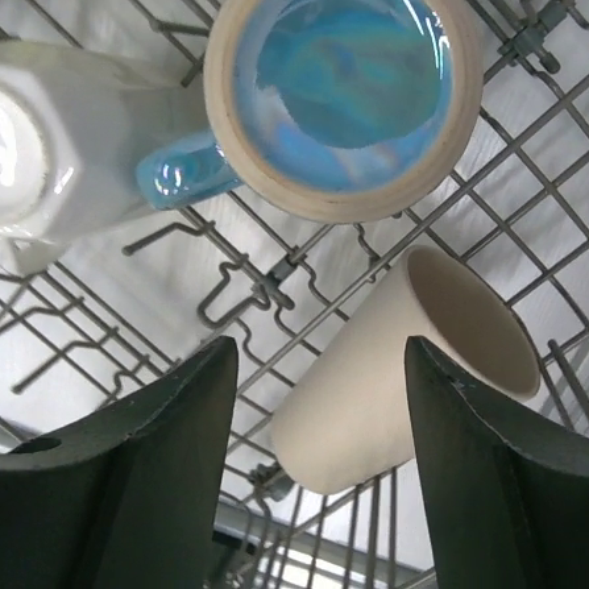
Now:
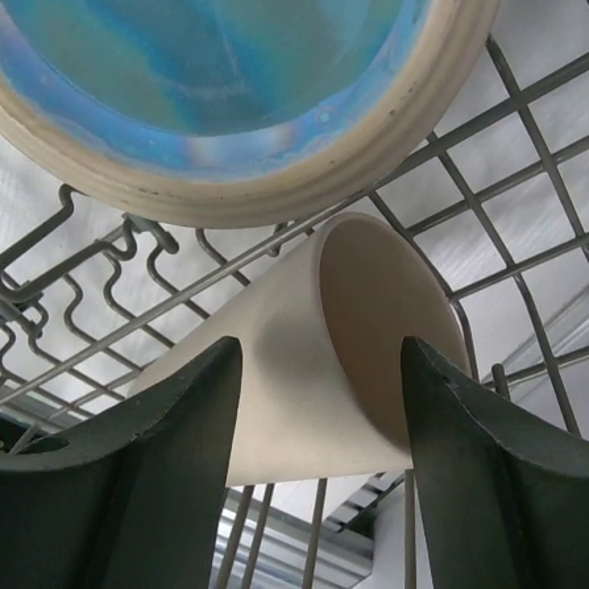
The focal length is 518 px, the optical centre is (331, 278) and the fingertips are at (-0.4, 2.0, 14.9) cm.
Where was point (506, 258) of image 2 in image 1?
[540, 267]
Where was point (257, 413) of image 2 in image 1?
[380, 398]
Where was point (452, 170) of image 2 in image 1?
[482, 203]
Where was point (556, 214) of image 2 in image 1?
[573, 229]
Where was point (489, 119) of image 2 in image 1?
[497, 162]
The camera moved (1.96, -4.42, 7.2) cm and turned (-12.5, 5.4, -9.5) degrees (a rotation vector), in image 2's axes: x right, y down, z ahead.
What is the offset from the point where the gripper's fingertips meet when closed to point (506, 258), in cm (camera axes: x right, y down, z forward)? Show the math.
Same point in image 1: (540, 267)
Lens distortion: small
Corrected for the turn = (540, 267) rotated by (12.5, -5.4, 9.5) degrees = (497, 185)
Shift in y = 185 - 258 = -73 px
Pixels from centre = 185 - 278 = -93 px
Depth = (focal length * move down - pixels from centre * move ahead) / shift = (518 * (-4.42) - (-93) * 7.2) / (-73) = (-2289.56 - (-669.6)) / (-73) = -1619.96 / (-73) = 22.2 cm
Right of the camera = (x - centre x) * depth / focal length = (506 - 331) * 22.2 / 518 = 7.5 cm
Down from the camera = (y - centre y) * depth / focal length = (258 - 278) * 22.2 / 518 = -0.9 cm
From the fingertips = (right, down, depth) - fingertips = (7.5, -0.9, 22.2) - (-0.4, 2.0, 14.9) = (7.9, -2.9, 7.3) cm
Between the fingers? no
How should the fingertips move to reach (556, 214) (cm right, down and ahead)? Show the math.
Same point in image 1: (573, 229)
Lens distortion: small
Corrected for the turn = (573, 229) rotated by (12.5, -5.4, 9.5) degrees = (537, 153)
Shift in y = 153 - 214 = -61 px
Pixels from centre = 153 - 278 = -125 px
Depth = (focal length * move down - pixels from centre * move ahead) / shift = (518 * (-4.42) - (-125) * 7.2) / (-61) = (-2289.56 - (-900)) / (-61) = -1389.56 / (-61) = 22.8 cm
Right of the camera = (x - centre x) * depth / focal length = (556 - 331) * 22.8 / 518 = 9.9 cm
Down from the camera = (y - centre y) * depth / focal length = (214 - 278) * 22.8 / 518 = -2.8 cm
From the fingertips = (right, down, depth) - fingertips = (9.9, -2.8, 22.8) - (-0.4, 2.0, 14.9) = (10.3, -4.8, 7.9) cm
Between the fingers? no
